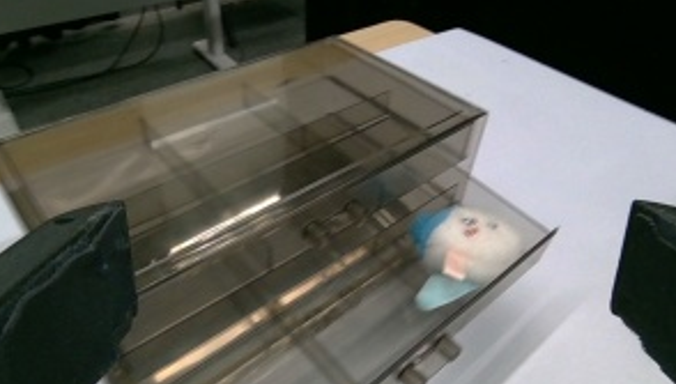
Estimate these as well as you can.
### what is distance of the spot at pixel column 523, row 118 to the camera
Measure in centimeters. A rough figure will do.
around 49 cm

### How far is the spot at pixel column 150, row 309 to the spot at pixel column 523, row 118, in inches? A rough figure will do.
around 16 in

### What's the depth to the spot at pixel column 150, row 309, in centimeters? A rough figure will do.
around 19 cm

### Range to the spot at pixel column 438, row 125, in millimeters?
around 276 mm

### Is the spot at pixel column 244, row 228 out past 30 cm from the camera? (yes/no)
no

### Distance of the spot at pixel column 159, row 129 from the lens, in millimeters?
around 276 mm

